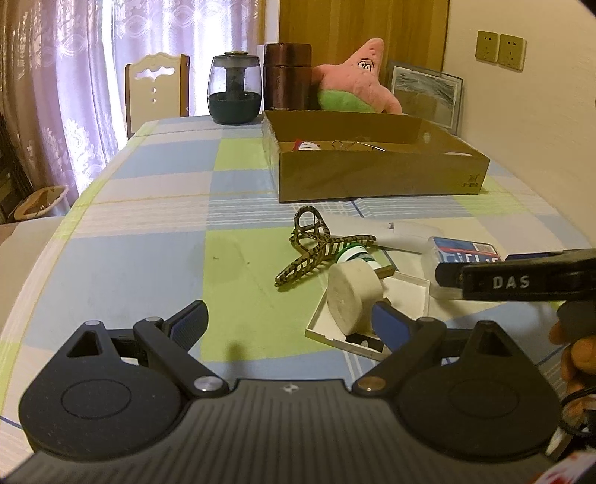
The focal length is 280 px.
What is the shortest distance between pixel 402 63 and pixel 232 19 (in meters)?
1.004

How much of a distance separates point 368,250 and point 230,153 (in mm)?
292

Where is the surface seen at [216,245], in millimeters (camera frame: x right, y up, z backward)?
(-71, -8, -261)

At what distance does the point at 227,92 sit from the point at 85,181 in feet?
4.790

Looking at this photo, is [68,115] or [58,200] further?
[58,200]

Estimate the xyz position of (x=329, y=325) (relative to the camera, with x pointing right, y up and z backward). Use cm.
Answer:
(2.9, -6.5, -19.4)

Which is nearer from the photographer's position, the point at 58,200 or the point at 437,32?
the point at 437,32

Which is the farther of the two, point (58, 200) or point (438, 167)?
point (58, 200)

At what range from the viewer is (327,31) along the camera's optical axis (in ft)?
1.816

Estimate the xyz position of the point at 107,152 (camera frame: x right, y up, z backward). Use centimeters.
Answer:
(-108.5, 49.8, -133.3)

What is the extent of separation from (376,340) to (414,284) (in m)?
0.074

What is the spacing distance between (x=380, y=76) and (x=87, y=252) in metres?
0.768

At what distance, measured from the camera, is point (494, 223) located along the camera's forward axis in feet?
1.039

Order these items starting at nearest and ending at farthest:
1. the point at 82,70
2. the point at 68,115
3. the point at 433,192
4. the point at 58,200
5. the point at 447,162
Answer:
1. the point at 447,162
2. the point at 433,192
3. the point at 82,70
4. the point at 68,115
5. the point at 58,200

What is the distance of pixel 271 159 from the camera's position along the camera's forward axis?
35.8 cm

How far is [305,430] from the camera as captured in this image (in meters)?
0.046

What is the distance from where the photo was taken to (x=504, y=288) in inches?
4.75

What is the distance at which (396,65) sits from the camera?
24.19 inches

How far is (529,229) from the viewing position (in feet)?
1.022

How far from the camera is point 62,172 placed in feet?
4.326

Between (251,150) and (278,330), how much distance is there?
350 millimetres

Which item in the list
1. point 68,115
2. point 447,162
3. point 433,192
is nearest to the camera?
point 447,162

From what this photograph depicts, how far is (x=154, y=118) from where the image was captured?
1123 mm
